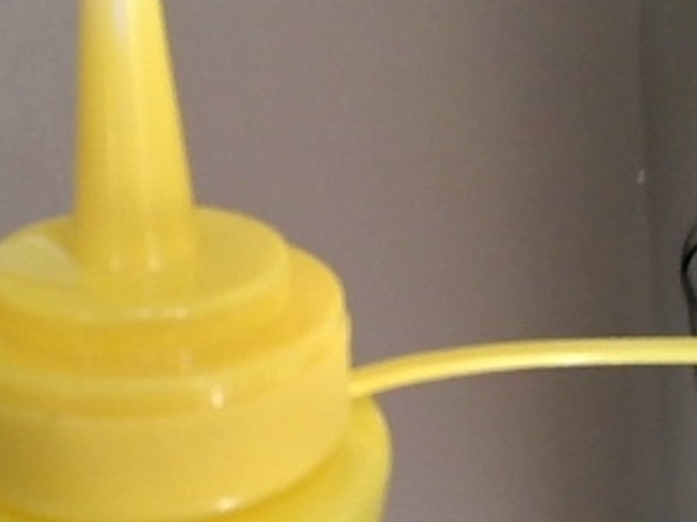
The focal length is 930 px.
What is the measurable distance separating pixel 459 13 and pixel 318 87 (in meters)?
0.070

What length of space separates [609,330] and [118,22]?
449 millimetres

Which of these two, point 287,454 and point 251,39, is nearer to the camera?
point 287,454

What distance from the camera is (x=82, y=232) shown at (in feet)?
0.254

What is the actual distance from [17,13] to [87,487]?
10.22 inches

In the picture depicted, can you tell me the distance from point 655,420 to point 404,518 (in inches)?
6.86

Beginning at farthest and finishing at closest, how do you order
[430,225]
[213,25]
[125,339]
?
[430,225]
[213,25]
[125,339]

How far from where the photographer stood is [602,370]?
498 millimetres

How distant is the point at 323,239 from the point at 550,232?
0.411 ft

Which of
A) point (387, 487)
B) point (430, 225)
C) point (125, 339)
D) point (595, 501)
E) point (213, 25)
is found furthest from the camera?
point (595, 501)

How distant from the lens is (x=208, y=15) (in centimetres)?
32.8

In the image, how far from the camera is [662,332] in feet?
1.694

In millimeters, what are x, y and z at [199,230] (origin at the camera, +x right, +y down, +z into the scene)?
(-14, -3, 84)

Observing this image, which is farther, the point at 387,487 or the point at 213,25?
the point at 387,487

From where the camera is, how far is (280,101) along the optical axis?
0.353 metres

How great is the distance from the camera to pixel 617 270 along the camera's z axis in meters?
0.482

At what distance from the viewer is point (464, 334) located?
0.437m

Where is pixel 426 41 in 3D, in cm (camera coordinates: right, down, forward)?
(3.0, -8.7, 38.1)

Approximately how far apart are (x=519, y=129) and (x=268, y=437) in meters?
0.363

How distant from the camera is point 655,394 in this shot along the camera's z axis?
1.742ft

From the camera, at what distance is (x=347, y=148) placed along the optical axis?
374mm

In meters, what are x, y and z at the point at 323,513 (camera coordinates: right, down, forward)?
(-0.002, 0.021, 0.077)

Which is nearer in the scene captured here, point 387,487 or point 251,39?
point 251,39
